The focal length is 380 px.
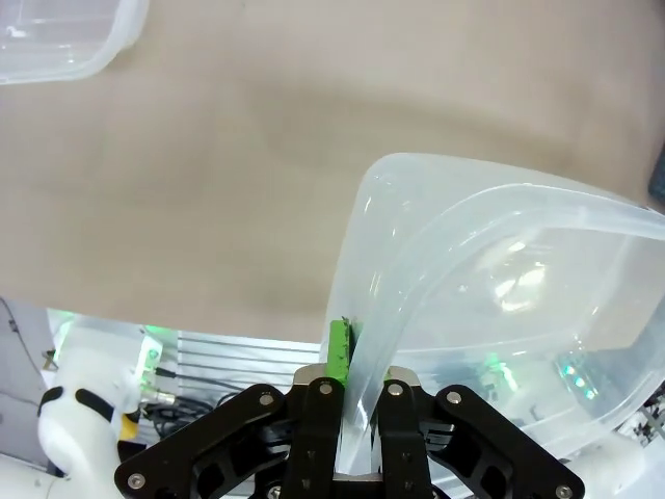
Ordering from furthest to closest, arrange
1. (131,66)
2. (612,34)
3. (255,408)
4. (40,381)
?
(40,381), (612,34), (131,66), (255,408)

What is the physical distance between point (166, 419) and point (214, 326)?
1.251ft

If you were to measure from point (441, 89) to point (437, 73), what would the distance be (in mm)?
16

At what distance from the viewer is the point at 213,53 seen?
27.0 cm

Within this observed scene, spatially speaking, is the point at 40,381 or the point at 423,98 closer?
the point at 423,98

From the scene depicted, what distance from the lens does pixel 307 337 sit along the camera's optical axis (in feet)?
1.418

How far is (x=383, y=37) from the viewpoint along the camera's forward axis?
0.287 m

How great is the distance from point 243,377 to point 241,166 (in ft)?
1.435

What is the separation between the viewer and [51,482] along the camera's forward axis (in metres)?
0.262

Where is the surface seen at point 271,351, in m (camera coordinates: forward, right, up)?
(0.623, -0.105, -0.165)

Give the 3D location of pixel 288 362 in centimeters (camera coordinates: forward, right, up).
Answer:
(63.9, -7.8, -18.8)

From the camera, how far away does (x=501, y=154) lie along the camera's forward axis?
14.19 inches

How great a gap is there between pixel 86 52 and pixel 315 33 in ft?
0.661

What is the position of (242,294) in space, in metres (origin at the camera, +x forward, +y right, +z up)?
(0.390, -0.096, -0.042)

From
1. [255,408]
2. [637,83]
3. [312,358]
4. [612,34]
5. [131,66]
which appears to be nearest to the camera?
[255,408]

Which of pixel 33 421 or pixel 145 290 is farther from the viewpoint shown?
pixel 33 421

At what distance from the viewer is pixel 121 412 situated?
428 mm

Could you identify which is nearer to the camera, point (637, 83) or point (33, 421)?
point (637, 83)

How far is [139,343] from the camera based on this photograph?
1.676ft

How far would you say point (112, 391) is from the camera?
1.377 ft

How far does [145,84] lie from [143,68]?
15mm

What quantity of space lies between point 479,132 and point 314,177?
0.171m

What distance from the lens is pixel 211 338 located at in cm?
58.1
